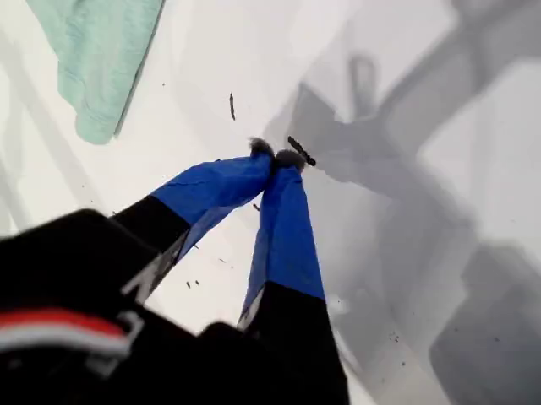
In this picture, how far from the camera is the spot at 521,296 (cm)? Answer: 12.7 cm
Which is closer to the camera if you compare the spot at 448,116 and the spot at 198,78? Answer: The spot at 448,116
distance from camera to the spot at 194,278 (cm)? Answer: 24.3 cm
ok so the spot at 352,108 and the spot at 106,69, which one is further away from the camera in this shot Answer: The spot at 106,69
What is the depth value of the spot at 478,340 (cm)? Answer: 14.1 cm
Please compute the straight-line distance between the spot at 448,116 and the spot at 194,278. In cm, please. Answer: 16.9 cm
